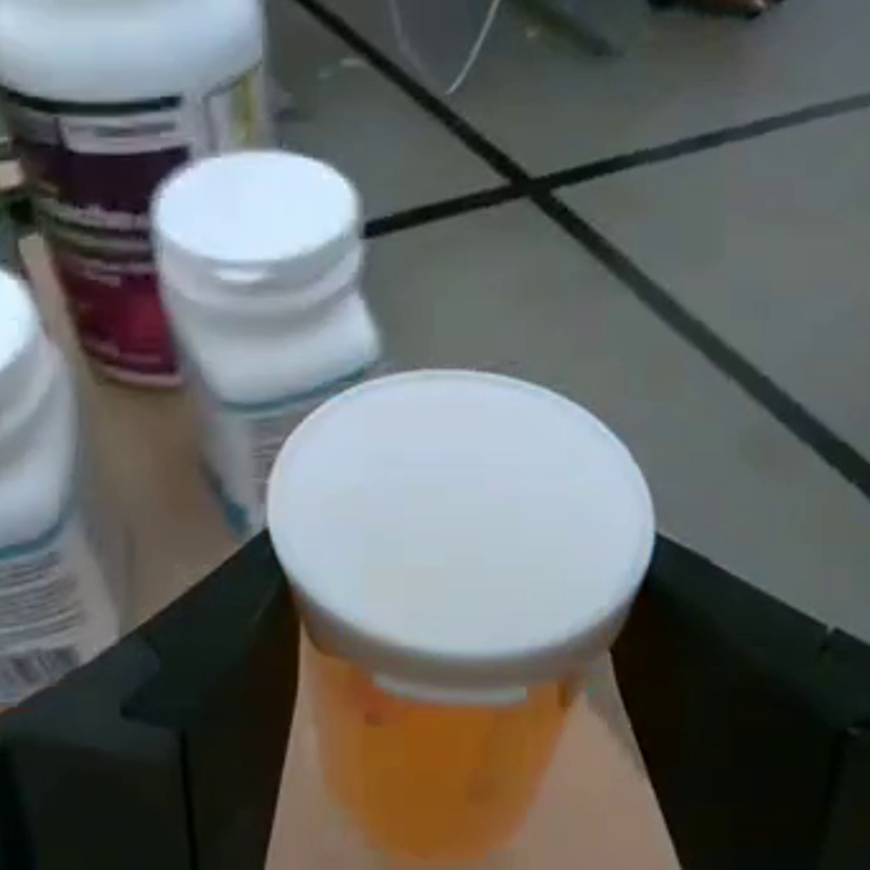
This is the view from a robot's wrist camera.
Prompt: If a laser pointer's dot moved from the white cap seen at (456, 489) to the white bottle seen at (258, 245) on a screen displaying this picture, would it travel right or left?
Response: left

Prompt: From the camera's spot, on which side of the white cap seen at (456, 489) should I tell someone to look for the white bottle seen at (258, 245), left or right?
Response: left

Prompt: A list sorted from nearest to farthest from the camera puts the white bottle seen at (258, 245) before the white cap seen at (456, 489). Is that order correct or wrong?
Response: wrong

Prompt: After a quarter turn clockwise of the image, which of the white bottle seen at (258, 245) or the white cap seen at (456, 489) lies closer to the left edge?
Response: the white cap

